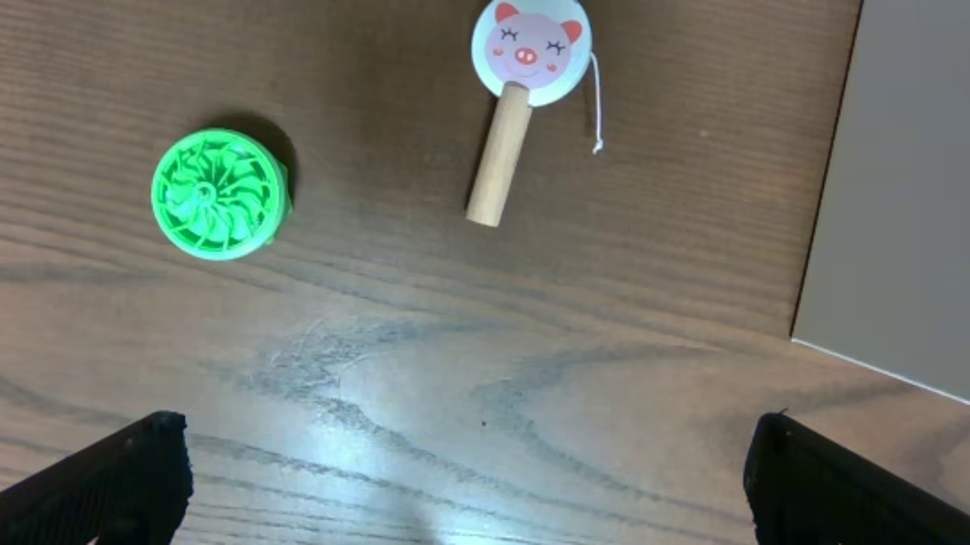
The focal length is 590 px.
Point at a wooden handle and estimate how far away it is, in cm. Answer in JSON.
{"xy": [513, 110], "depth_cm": 24.0}
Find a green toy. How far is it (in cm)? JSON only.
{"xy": [222, 202], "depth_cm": 22.8}
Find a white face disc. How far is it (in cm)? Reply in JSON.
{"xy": [533, 27], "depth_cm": 23.9}
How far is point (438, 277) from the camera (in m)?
0.26
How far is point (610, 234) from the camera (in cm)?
26.5
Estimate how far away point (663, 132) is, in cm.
26.4
